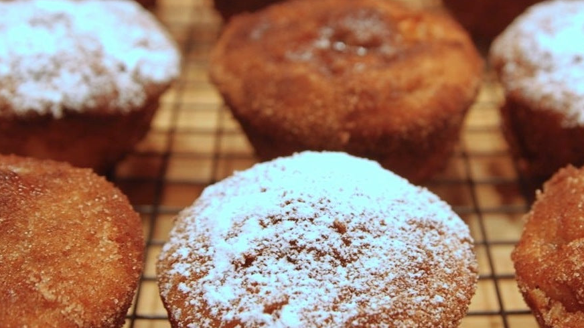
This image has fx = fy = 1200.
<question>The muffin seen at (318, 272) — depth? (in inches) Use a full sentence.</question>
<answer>The estimated depth of the muffin seen at (318, 272) from the camera is 10.8 in.</answer>
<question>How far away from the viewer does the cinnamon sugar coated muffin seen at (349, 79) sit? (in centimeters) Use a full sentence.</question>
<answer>The camera sees the cinnamon sugar coated muffin seen at (349, 79) at a depth of 33.4 cm.</answer>
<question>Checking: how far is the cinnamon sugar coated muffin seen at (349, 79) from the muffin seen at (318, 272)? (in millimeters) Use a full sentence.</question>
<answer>The distance of the cinnamon sugar coated muffin seen at (349, 79) from the muffin seen at (318, 272) is about 75 mm.</answer>
